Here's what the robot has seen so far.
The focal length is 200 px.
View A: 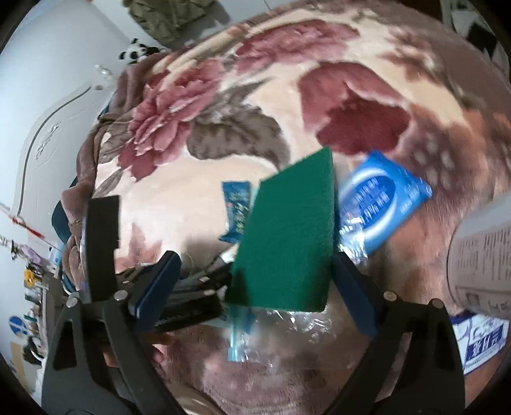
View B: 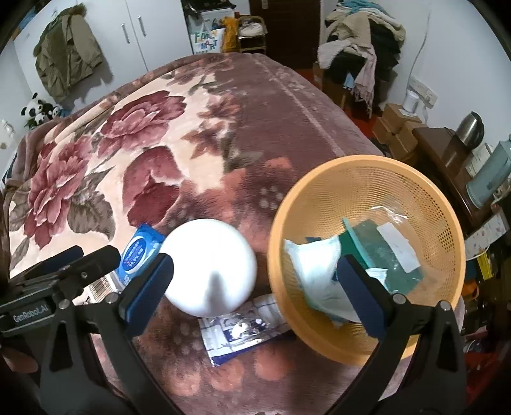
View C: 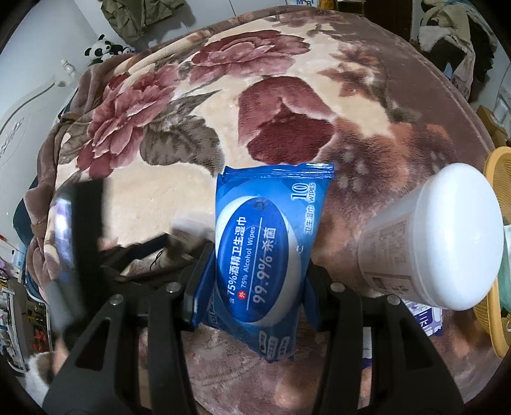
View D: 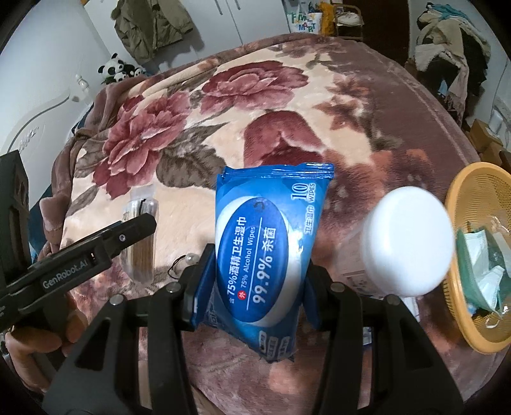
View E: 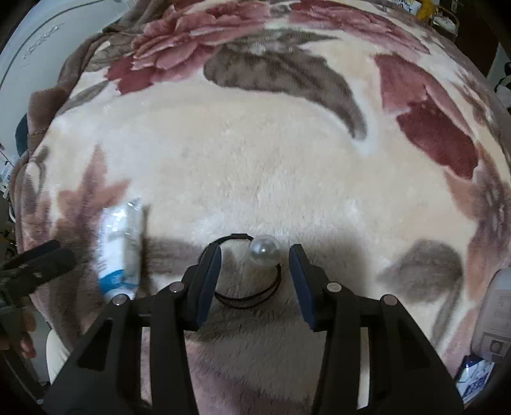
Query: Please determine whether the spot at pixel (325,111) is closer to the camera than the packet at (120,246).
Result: No
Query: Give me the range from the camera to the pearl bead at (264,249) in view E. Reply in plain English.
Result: Looking through the camera, the pearl bead at (264,249) in view E is about 12.4 cm away.
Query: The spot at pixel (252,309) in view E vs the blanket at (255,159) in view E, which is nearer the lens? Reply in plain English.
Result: Between the blanket at (255,159) in view E and the spot at pixel (252,309) in view E, the nearer to the camera turns out to be the spot at pixel (252,309) in view E.
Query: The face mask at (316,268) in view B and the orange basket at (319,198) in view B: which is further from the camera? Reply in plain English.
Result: Between the face mask at (316,268) in view B and the orange basket at (319,198) in view B, the more distant from the lens is the orange basket.
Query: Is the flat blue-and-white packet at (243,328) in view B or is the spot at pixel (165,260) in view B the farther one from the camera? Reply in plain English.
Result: Given the flat blue-and-white packet at (243,328) in view B and the spot at pixel (165,260) in view B, the farther one from the lens is the flat blue-and-white packet at (243,328) in view B.
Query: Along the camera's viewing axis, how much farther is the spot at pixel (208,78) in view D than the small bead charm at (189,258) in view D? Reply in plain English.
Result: Seen from the camera, the spot at pixel (208,78) in view D lies further off than the small bead charm at (189,258) in view D by about 39.5 cm.
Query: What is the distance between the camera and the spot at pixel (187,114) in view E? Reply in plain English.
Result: The estimated depth of the spot at pixel (187,114) in view E from the camera is 18.7 cm.
